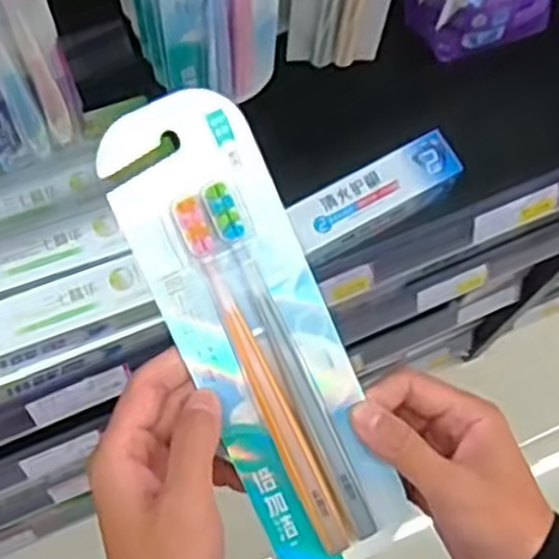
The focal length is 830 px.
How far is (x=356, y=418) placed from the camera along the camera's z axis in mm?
392

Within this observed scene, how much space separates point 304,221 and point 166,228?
0.352 m

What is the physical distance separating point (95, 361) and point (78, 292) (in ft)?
0.283

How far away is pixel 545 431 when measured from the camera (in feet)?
5.195

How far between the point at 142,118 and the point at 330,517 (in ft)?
0.673

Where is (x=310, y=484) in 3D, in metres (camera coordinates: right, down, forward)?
(0.015, 0.098, 0.390)

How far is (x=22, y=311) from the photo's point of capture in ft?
2.088

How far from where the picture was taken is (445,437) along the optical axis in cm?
41.4

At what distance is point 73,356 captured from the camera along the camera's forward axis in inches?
26.88

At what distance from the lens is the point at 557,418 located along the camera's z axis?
1606 millimetres

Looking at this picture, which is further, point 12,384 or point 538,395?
point 538,395

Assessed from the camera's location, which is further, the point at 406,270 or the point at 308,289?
the point at 406,270

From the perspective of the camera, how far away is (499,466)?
1.275 ft

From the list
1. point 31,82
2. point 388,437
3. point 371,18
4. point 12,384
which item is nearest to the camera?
point 388,437

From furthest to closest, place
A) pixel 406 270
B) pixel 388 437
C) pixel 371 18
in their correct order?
pixel 406 270
pixel 371 18
pixel 388 437

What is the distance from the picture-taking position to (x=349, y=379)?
1.305 feet

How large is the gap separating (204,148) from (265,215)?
4.1 centimetres

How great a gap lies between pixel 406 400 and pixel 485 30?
51.4cm

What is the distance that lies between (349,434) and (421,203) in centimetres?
41.2

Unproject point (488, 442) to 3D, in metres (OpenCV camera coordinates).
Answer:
(0.100, 0.078, 0.395)

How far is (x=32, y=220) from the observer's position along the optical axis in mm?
662

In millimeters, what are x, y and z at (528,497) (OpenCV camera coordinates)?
(117, 103, 388)

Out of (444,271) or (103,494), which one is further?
(444,271)
